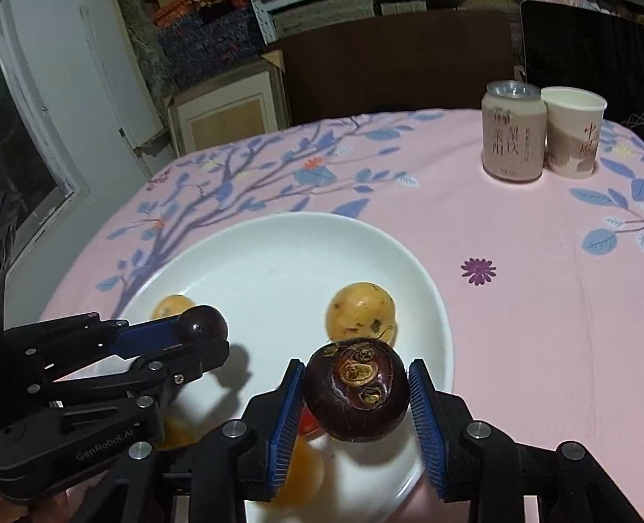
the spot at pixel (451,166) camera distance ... 315 millimeters.
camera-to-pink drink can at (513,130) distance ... 238 millimeters.
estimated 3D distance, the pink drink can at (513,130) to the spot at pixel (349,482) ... 297 millimeters.
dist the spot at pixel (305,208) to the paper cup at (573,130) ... 281 millimeters.
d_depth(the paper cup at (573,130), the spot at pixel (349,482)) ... 87 millimeters.
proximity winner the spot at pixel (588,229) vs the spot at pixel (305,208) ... The spot at pixel (588,229).
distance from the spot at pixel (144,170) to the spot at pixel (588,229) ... 1641 millimeters.
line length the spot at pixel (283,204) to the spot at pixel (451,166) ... 184 millimeters.
